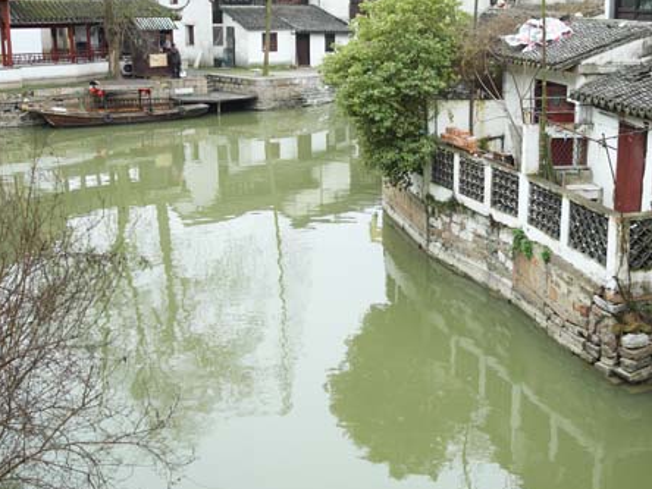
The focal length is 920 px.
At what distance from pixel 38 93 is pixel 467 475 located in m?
24.9

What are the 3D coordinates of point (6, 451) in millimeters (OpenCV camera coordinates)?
(-3132, 2059, 9839)

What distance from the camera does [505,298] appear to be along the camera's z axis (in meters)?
14.2

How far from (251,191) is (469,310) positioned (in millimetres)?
9240

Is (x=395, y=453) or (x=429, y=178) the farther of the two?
(x=429, y=178)

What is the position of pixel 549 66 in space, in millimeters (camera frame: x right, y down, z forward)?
(3444, -2741, 13723)

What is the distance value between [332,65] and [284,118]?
15.5 meters

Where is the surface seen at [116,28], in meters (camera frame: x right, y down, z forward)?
(-7.26, -7.65, 33.67)

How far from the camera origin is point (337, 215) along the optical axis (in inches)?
790

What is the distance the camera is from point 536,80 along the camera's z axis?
15415 mm

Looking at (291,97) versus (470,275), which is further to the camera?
(291,97)

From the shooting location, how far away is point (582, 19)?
16.6 meters

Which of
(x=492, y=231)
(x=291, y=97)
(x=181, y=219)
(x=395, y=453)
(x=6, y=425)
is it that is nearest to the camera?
(x=6, y=425)

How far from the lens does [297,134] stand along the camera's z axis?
95.2 feet

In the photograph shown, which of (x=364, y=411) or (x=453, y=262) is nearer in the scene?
(x=364, y=411)

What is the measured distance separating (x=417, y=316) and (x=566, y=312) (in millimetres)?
2779

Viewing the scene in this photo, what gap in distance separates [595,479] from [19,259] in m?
6.23

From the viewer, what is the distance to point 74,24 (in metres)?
35.5

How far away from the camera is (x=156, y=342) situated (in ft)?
43.7

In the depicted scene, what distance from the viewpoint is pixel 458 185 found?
15288 millimetres

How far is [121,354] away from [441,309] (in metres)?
4.83

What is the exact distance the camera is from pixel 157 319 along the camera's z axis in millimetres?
14216

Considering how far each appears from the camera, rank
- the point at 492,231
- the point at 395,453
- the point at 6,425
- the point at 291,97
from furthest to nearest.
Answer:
the point at 291,97 → the point at 492,231 → the point at 395,453 → the point at 6,425
